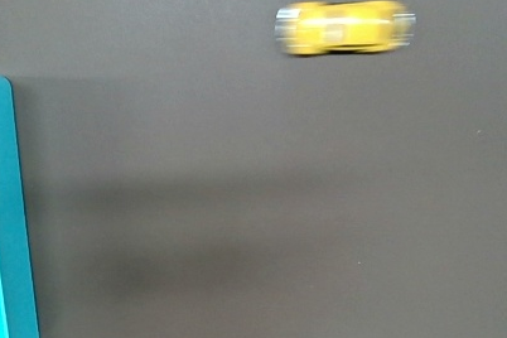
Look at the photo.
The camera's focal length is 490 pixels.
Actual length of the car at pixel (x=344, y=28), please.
about 13.4 cm

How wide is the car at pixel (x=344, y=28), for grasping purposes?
about 4.6 cm

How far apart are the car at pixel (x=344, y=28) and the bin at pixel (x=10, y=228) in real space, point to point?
about 37.3 cm

